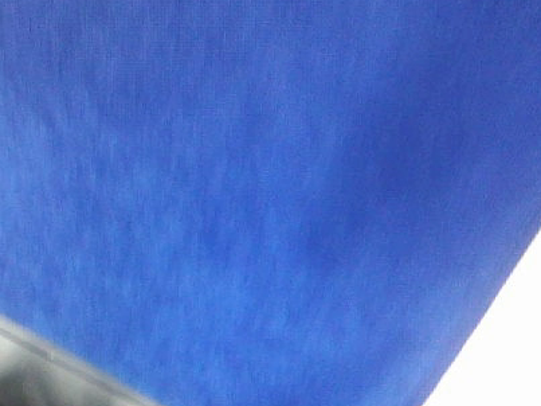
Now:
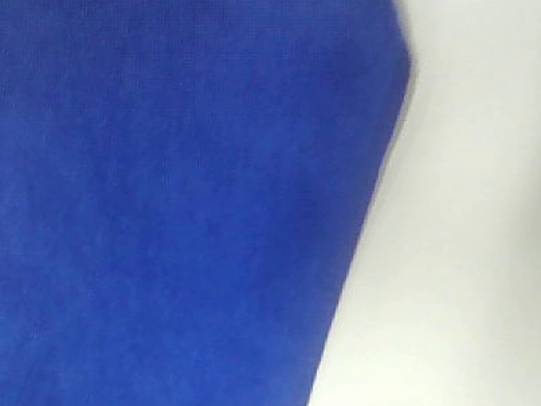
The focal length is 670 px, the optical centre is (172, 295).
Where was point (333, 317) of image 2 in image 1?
out of view
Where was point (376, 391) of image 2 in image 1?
out of view
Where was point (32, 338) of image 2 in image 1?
out of view
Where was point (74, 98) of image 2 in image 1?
out of view
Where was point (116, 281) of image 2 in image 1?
out of view
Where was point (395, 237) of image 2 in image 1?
out of view
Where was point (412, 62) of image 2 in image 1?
out of view
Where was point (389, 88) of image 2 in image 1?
out of view
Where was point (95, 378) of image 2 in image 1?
out of view
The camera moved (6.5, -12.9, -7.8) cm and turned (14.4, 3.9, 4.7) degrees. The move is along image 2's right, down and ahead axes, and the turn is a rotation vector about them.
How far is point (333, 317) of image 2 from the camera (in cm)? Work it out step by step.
Same point in image 1: out of view, so can't triangulate
Depth by eye ≈ 23.7 cm
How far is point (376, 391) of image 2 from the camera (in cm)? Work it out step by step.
Same point in image 1: out of view, so can't triangulate
Depth by eye ≈ 24.1 cm
